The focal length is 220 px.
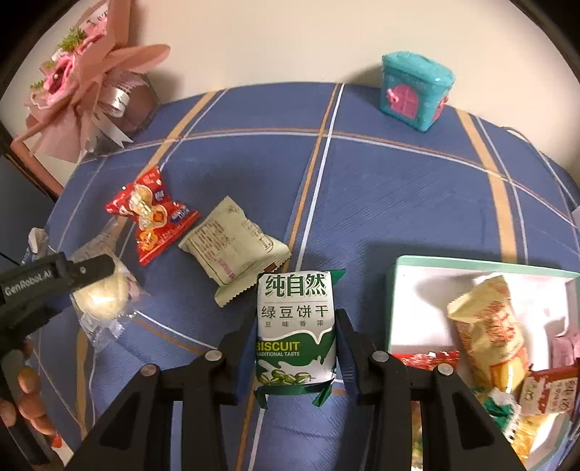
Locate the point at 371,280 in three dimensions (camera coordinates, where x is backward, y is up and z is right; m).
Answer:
(-0.152, -0.019, 0.056)

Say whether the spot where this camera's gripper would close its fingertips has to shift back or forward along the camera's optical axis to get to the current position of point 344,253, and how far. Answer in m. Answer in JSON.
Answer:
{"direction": "forward", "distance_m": 0.032}

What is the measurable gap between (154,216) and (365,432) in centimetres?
23.8

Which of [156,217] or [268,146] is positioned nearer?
[156,217]

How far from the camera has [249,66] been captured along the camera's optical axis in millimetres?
262

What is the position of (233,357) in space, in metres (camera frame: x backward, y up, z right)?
(-0.075, -0.039, -0.023)

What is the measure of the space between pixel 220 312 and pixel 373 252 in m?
0.123

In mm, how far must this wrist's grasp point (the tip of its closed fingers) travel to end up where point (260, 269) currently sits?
44

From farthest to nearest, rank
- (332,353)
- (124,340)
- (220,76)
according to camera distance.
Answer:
(220,76) > (124,340) > (332,353)

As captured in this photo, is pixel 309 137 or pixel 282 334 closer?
pixel 282 334

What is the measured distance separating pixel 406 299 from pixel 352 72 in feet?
1.066

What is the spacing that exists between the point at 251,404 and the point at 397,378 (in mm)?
114

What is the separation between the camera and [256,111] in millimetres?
250

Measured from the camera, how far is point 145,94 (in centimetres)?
27.3

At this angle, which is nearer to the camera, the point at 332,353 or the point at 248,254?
the point at 332,353

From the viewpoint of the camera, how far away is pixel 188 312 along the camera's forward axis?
0.526 ft

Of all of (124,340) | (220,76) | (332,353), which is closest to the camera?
(332,353)

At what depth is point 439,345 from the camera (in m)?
0.124

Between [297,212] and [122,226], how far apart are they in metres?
0.212

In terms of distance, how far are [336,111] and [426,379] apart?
0.911ft

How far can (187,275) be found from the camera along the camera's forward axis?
17.3 centimetres

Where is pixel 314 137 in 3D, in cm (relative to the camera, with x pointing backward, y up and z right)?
(-21.2, 12.4, 2.2)

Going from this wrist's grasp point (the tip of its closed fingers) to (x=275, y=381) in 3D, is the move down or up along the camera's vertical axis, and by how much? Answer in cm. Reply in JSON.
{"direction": "down", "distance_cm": 2.3}

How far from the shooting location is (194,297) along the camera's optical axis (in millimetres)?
164

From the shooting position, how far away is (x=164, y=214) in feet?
0.576

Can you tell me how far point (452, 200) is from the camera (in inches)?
6.49

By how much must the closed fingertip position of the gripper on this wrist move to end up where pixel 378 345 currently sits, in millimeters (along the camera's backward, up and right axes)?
(-5, -25, 57)
